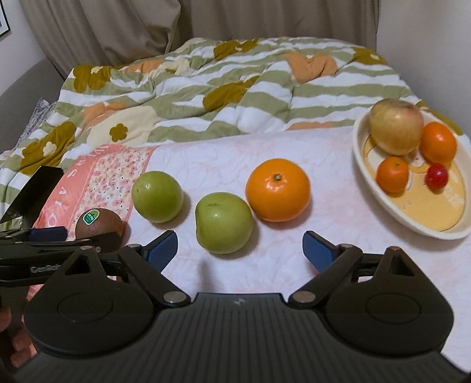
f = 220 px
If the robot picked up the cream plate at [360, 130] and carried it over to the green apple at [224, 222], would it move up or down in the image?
down
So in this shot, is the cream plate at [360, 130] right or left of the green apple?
right
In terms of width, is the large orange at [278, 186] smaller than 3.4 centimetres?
No
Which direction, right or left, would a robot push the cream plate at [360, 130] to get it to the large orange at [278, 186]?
left
